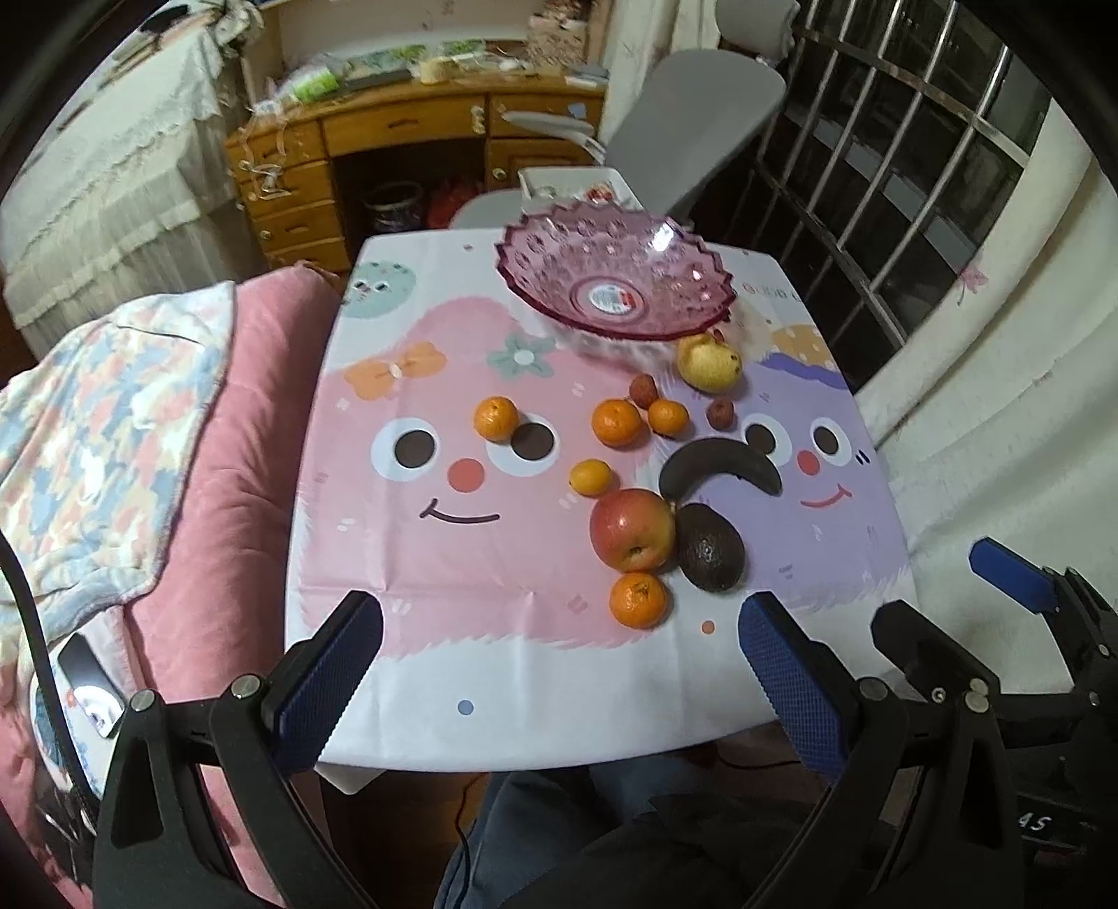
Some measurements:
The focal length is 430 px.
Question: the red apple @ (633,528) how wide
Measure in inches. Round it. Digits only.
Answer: 3

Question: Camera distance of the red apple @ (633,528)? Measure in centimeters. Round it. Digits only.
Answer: 31

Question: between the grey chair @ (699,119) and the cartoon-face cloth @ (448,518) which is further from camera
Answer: grey chair

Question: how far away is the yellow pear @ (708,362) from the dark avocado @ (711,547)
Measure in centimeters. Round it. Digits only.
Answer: 19

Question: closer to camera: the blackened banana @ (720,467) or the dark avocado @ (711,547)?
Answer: dark avocado

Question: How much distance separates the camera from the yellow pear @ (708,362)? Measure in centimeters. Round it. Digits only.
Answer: 40

